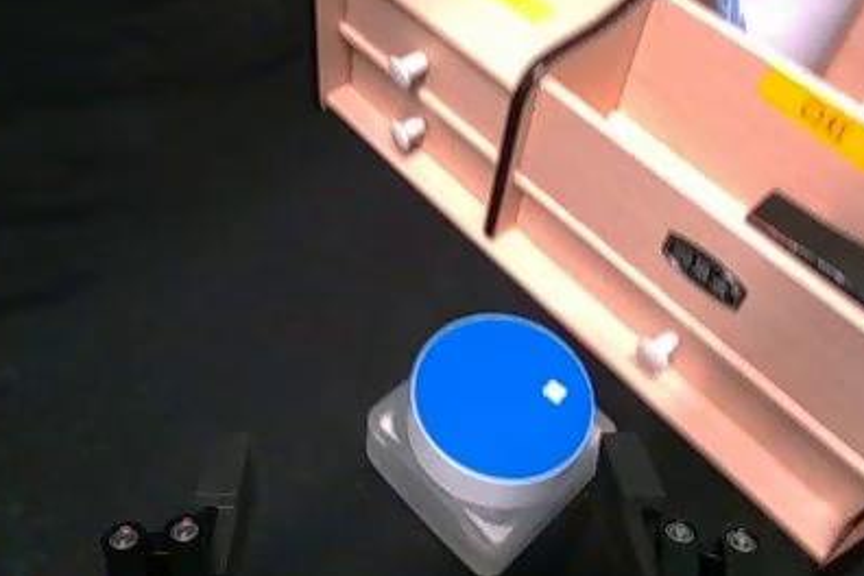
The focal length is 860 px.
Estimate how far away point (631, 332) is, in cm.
32.1
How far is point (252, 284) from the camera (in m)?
0.339
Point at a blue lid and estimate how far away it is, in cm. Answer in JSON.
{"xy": [500, 389], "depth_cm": 25.2}
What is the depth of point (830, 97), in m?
0.269
